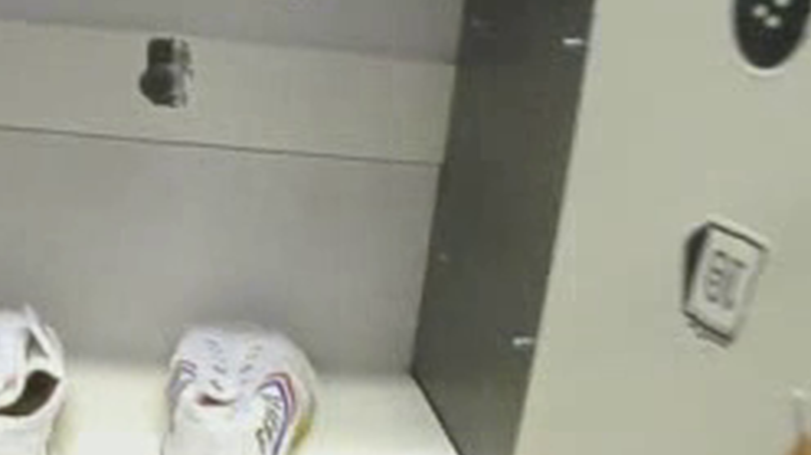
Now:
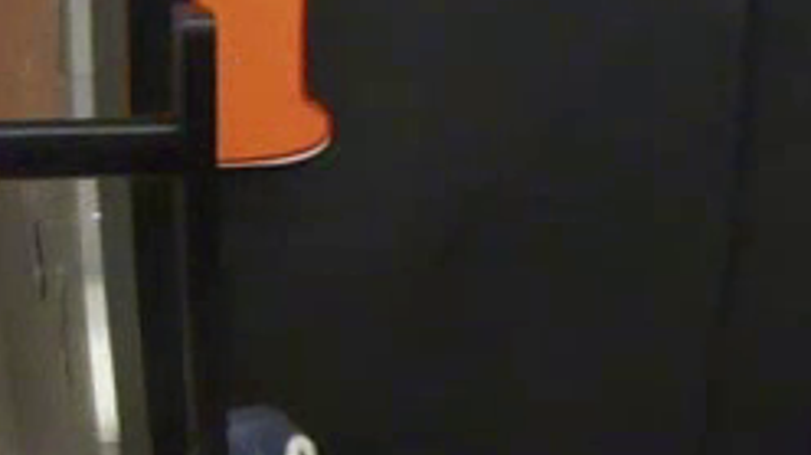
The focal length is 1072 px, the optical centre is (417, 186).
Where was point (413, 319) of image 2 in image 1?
hidden
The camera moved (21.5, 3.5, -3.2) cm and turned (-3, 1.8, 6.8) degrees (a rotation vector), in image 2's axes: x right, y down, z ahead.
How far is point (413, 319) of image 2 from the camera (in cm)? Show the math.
In image 1: hidden, so can't triangulate
Depth ≈ 114.4 cm
